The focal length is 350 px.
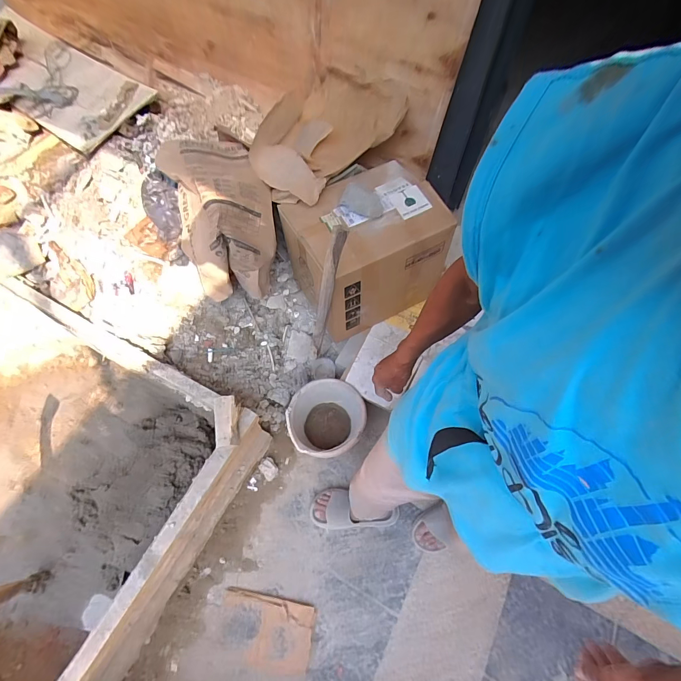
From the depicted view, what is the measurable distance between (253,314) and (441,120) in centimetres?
95.0

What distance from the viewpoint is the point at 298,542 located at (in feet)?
3.634

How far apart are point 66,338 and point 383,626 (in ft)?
4.941

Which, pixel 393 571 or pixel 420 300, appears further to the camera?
pixel 420 300

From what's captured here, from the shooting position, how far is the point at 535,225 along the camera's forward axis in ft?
0.722

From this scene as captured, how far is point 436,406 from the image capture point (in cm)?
46.5

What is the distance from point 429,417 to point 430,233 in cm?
71.3

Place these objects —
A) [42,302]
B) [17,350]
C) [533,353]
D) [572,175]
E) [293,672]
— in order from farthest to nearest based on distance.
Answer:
[17,350], [42,302], [293,672], [533,353], [572,175]

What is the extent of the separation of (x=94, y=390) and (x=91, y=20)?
5.602 feet

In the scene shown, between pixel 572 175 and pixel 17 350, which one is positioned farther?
pixel 17 350

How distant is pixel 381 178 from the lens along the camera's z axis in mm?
1130

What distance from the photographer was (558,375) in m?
0.219

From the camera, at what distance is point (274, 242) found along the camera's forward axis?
1.160 metres

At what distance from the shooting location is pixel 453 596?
3.422ft

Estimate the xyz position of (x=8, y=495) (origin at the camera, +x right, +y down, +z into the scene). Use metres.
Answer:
(-1.083, 0.508, 1.151)

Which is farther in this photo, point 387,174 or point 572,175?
point 387,174

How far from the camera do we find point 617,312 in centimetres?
18.4

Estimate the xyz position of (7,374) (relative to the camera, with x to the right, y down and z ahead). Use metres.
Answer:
(-1.266, 0.129, 1.341)

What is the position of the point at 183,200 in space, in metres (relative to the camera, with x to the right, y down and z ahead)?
(-0.489, -0.438, 1.102)

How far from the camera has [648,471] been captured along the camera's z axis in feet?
0.641

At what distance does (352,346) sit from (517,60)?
1.041 meters

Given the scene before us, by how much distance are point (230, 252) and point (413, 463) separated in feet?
2.669

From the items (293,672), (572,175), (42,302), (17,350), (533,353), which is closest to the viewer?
(572,175)
